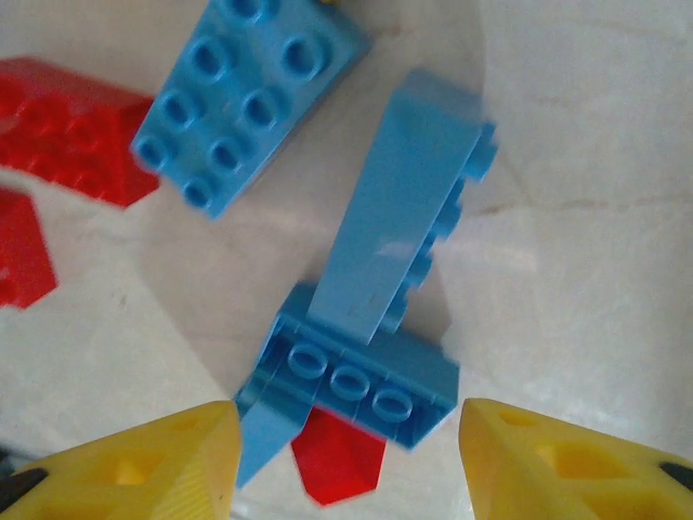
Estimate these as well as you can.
In this image, the depth of the spot at [298, 244] is roughly 15 cm.
From the spot at [578, 407] to the spot at [290, 342] it is 10 cm.
By my estimate, the spot at [472, 410] is 8 cm from the camera.
The spot at [290, 342] sits 15 cm from the camera.
